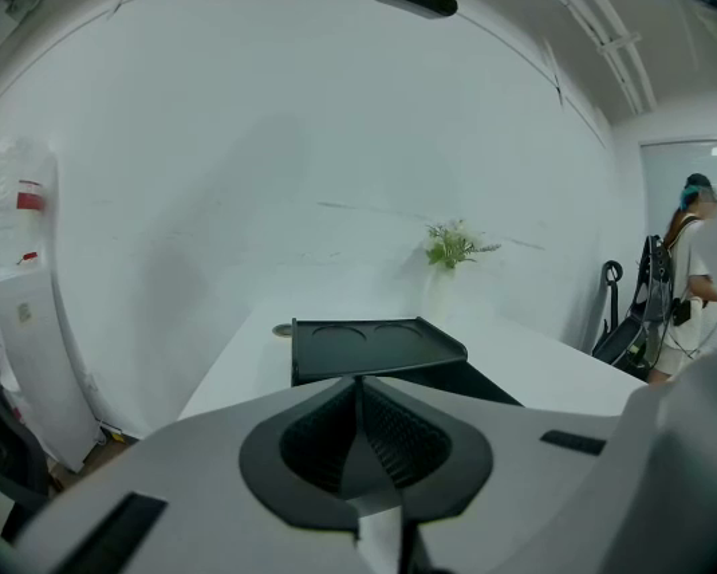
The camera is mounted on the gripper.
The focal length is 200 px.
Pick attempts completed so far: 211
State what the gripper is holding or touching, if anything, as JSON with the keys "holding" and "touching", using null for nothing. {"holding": null, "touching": null}
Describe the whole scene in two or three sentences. A white table stands against a plain, slightly marked white wall, with a dark tray-like object and a white vase of greenery on it. The gripper fills the lower part of the view. At the right edge, a person in light clothing stands near some dark equipment.
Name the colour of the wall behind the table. White
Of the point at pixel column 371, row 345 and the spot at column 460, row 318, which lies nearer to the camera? The point at pixel column 371, row 345
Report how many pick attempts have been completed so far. So far, 211 pick attempts have been completed.
